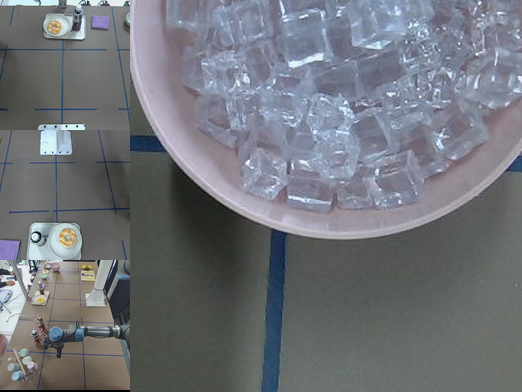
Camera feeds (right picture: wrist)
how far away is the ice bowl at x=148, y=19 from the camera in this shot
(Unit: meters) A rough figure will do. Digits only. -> 0.29
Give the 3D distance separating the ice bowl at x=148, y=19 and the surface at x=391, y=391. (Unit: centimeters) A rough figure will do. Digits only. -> 26
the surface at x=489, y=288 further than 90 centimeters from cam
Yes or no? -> No.
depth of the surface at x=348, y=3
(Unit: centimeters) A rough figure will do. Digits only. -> 31
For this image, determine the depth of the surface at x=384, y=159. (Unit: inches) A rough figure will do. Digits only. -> 12
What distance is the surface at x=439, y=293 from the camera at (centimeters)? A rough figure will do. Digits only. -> 37
